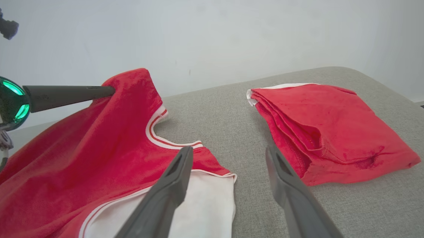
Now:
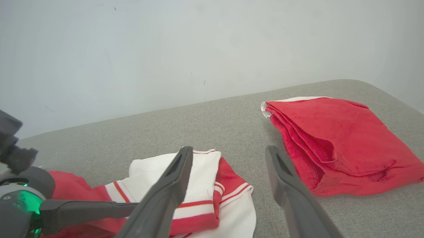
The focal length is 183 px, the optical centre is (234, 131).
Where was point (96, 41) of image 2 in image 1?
[71, 28]
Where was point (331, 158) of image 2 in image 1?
[318, 146]
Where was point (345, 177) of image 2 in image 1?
[333, 165]
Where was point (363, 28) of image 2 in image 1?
[351, 14]
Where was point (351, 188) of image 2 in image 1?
[338, 176]
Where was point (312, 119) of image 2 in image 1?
[299, 106]
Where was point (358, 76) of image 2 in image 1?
[346, 64]
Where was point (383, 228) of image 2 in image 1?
[371, 215]
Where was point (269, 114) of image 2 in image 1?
[254, 102]
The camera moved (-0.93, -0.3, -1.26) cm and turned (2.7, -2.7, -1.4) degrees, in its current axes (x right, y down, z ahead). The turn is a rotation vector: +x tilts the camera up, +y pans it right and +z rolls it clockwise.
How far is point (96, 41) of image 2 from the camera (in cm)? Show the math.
In image 1: (71, 28)
Lens distortion: too large to triangulate
Estimated depth ≈ 50.1 cm
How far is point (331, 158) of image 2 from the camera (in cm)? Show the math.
In image 1: (318, 146)
Lens distortion: small
Without the rotation = (318, 146) rotated by (-2.7, 2.7, 1.4) degrees = (329, 157)
Shift in x = 329 − 331 = -2 px, too small to triangulate
Estimated depth ≈ 18.4 cm
